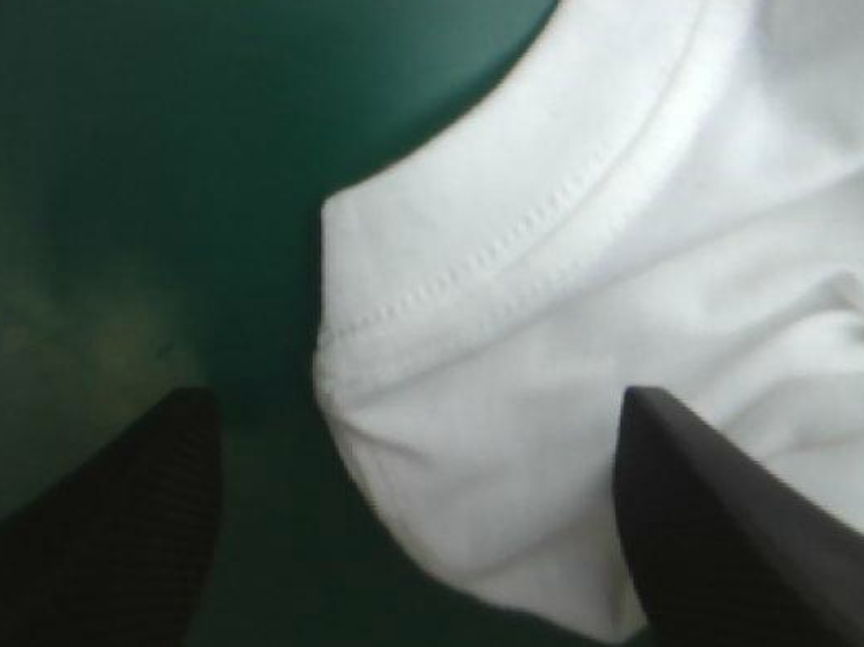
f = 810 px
Specify the displacement of the fingertips to the white cloth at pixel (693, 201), resolved along the gripper's left-right, up-down and forward-back axes.
A: 4.1 centimetres right, 3.2 centimetres down and 1.7 centimetres forward B: 4.1 centimetres left, 3.2 centimetres down and 1.7 centimetres forward C: 4.1 centimetres left, 3.2 centimetres up and 1.7 centimetres forward D: 4.1 centimetres right, 3.2 centimetres up and 1.7 centimetres forward
D
